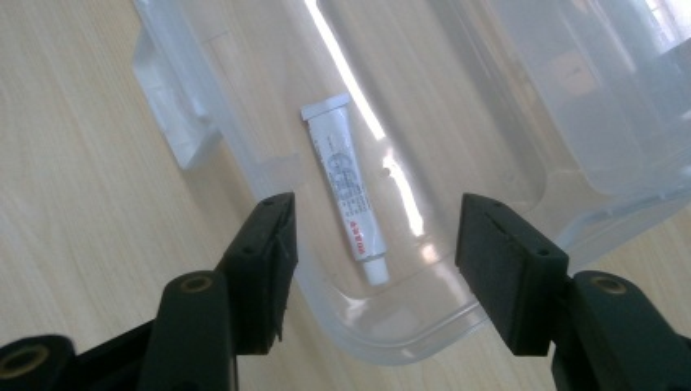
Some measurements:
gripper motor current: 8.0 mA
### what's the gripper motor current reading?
The gripper motor current is 8.0 mA.

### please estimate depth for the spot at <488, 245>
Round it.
0.09 m

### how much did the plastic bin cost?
Can't tell from a photo.

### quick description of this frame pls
A wrist-camera view of two black gripper fingers above a clear plastic bin holding a small white tube with red and dark print, on a light wood-grain surface.

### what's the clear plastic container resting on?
It's resting on a light wood-grain surface.

